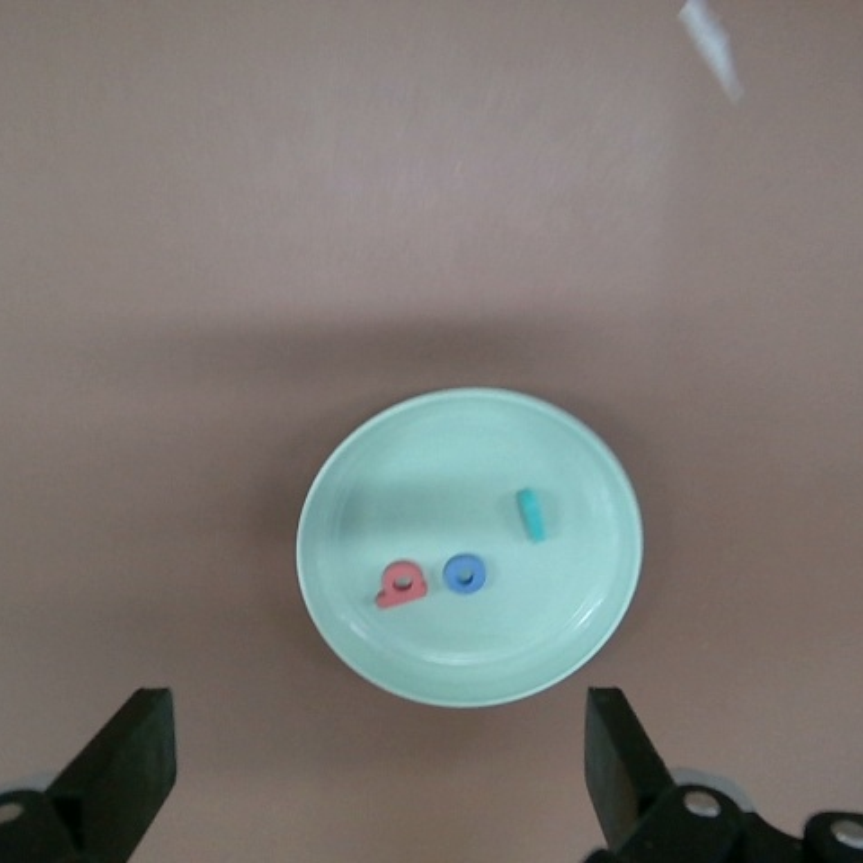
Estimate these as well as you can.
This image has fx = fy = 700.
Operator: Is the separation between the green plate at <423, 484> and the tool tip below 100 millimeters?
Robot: nope
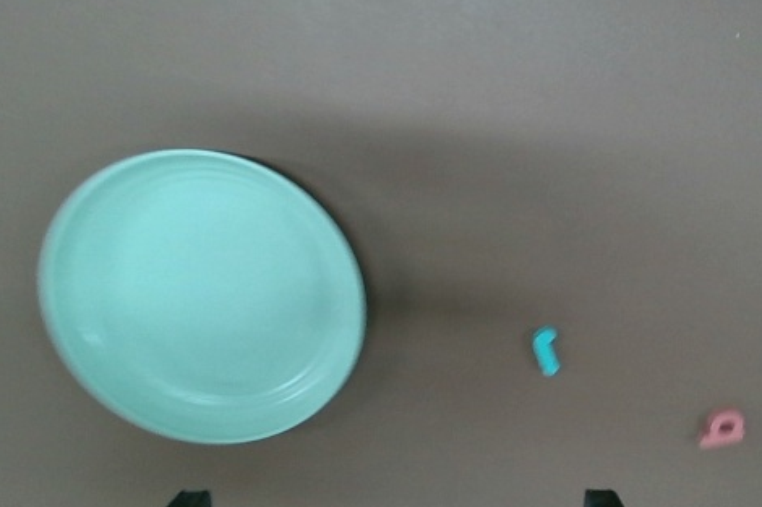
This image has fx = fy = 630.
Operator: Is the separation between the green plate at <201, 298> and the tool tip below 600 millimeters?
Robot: yep
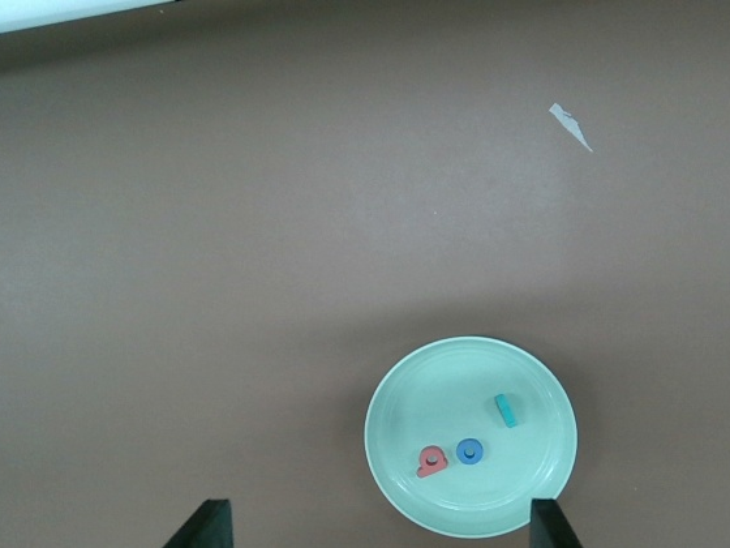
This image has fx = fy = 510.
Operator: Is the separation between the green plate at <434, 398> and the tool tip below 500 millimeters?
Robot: yep
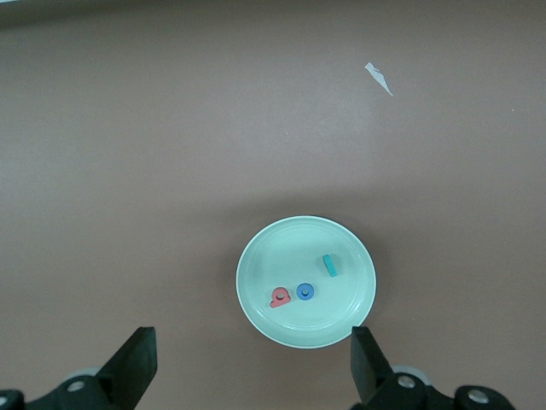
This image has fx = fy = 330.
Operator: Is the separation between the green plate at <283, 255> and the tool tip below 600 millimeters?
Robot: yep
